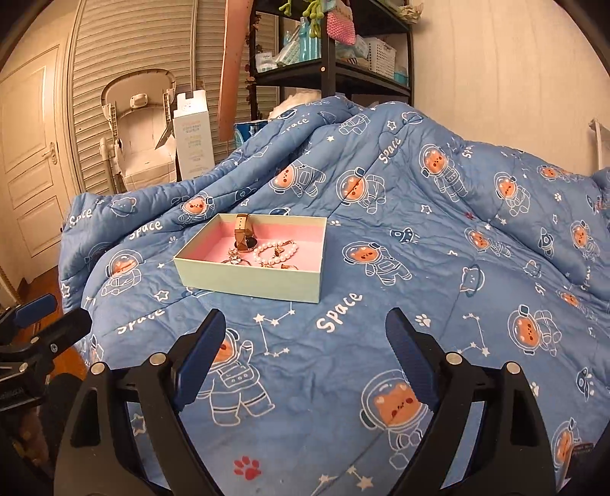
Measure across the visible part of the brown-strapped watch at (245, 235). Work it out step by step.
Real size ≈ 6.2 cm
Edges: (245, 214), (245, 252)
Size in the image = 252 − 214 = 38 px
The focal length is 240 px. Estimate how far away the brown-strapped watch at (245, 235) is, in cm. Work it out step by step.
Distance = focal length × real size ÷ size in the image = 240 × 6.2 ÷ 38 = 39.2 cm
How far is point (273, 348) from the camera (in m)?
0.230
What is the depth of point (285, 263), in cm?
36.2
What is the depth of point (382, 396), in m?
0.178
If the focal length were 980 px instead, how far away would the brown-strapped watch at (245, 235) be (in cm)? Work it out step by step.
Distance = focal length × real size ÷ size in the image = 980 × 6.2 ÷ 38 = 159.9 cm
